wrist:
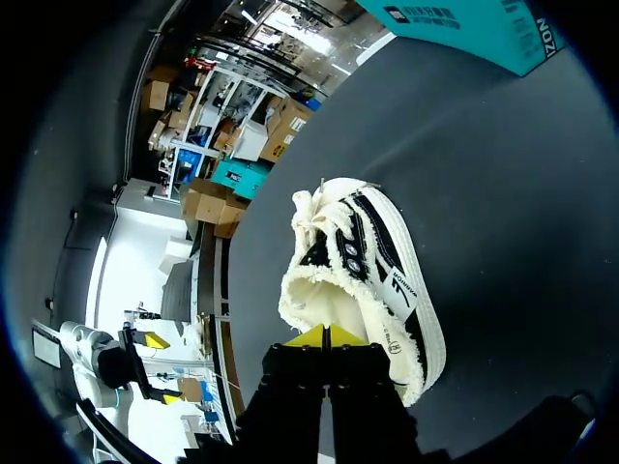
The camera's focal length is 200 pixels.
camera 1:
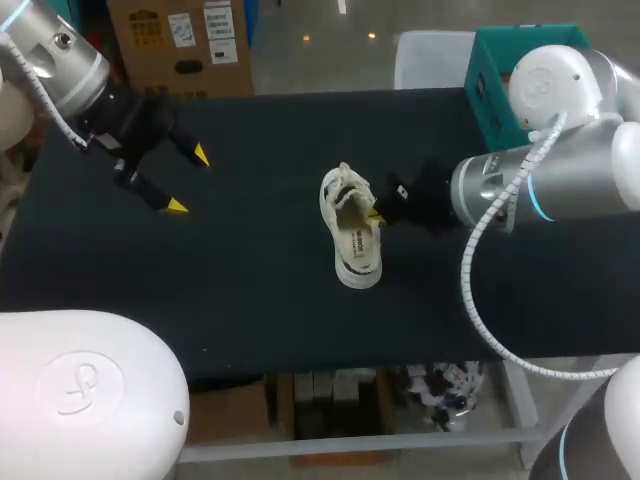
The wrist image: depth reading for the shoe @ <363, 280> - 13.1 cm.
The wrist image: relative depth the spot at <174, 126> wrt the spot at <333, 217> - 153.2 cm.
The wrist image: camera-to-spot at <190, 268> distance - 252.3 cm.
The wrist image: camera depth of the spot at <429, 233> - 18.1 cm.
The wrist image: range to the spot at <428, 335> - 13.3 cm.
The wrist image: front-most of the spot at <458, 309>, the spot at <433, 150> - The spot at <458, 309>.
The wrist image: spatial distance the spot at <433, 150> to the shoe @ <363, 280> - 17.3 cm.
